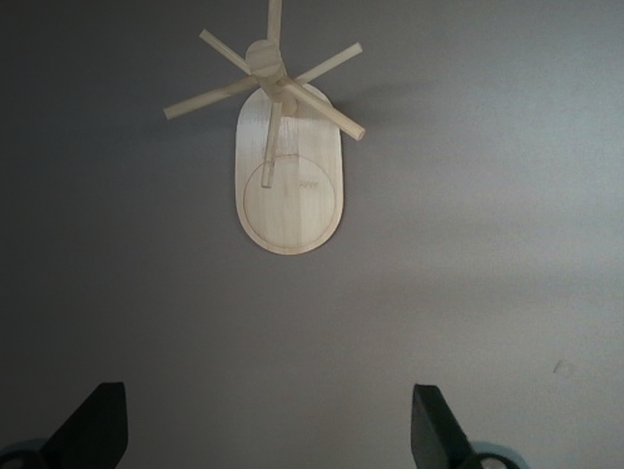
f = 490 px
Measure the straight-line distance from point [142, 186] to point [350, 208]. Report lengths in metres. about 0.27 m
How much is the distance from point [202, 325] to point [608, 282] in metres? about 0.54 m
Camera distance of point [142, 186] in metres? about 0.63 m
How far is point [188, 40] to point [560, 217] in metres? about 0.53 m
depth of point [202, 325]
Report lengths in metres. about 0.66 m
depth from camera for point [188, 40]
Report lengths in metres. about 0.60 m
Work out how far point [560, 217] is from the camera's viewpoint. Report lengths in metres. about 0.63 m
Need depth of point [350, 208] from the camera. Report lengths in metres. about 0.63 m
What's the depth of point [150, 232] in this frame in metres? about 0.64 m
